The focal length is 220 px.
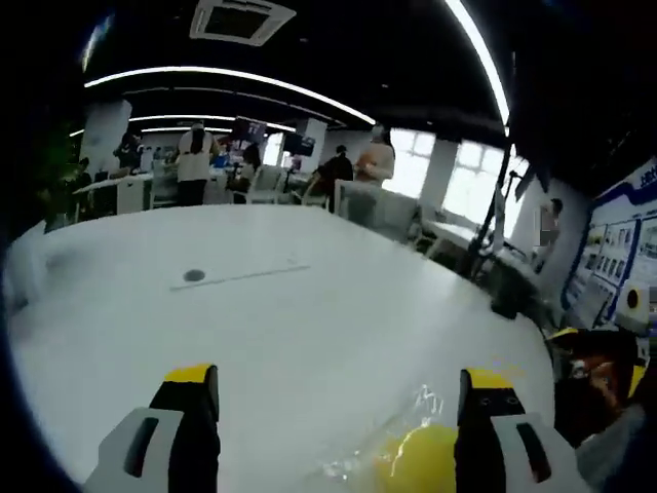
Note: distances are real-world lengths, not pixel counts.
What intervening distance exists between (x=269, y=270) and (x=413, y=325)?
0.27m

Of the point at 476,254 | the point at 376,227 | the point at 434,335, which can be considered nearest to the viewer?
the point at 434,335

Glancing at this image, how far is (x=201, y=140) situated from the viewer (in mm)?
1635

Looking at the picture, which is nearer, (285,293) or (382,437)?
(382,437)

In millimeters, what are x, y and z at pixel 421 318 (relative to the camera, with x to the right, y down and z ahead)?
(145, 93, 360)

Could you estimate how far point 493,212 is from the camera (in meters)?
0.68

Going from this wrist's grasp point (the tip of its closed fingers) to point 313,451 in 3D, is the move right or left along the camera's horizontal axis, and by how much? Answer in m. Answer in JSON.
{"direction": "left", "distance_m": 0.019}

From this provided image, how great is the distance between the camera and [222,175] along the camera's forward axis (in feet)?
7.38

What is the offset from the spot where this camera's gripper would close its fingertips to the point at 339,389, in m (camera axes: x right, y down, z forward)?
(0.002, 0.077, 0.076)

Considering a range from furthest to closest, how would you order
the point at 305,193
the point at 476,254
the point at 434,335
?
the point at 305,193 → the point at 476,254 → the point at 434,335

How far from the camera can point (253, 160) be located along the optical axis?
2.27 m

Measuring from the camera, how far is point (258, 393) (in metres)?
0.17

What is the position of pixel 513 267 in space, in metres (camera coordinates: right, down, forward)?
(0.576, 0.003, 0.548)

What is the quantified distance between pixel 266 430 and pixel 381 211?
3.142ft

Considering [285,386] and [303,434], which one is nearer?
[303,434]

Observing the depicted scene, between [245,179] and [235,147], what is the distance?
712 mm

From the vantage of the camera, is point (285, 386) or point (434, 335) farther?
point (434, 335)

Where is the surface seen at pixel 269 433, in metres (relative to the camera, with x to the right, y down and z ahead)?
(-0.059, 0.142, 0.136)

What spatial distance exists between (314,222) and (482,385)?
771 millimetres

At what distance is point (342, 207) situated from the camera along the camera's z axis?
3.585ft

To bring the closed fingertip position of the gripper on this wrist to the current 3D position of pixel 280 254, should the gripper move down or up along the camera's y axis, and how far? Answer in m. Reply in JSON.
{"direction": "up", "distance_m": 0.078}

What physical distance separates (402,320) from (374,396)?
0.549 ft

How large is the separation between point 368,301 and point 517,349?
1.128 feet

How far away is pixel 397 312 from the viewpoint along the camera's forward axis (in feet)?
1.20

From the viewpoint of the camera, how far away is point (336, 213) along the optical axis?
1123mm

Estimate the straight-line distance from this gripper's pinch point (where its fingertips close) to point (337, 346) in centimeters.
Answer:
14.5

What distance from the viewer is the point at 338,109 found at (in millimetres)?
4140
